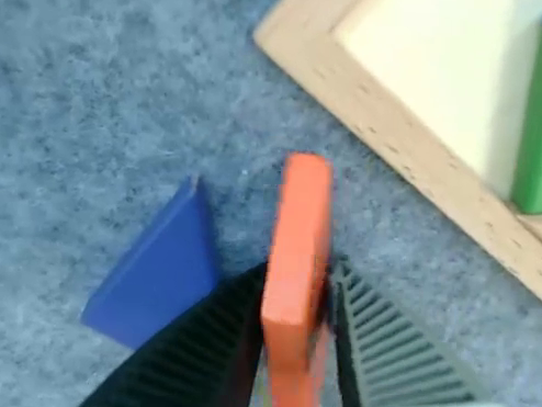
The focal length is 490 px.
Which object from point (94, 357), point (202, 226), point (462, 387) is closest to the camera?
point (462, 387)

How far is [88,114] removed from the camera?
9.9 centimetres

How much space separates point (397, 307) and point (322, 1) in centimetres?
6.2

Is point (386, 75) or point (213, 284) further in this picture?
point (213, 284)

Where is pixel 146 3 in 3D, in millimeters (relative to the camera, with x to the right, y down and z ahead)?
(-21, -35, 88)

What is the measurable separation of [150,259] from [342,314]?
43mm

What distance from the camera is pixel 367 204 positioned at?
106 millimetres

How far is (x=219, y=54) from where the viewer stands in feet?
0.300

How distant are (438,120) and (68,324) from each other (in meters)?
0.100

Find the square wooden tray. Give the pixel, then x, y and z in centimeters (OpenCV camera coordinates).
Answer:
(364, 99), at (1.8, -1.9, 9.2)

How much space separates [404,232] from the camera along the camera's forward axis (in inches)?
4.31

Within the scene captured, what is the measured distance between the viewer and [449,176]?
0.098 m

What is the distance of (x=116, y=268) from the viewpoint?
0.116 metres

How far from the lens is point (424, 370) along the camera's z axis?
0.086 metres

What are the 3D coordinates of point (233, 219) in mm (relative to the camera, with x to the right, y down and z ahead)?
(-8, 4, 109)

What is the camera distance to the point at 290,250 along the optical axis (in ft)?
0.320

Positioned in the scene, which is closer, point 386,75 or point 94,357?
point 386,75

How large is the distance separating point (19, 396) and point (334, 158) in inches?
4.40
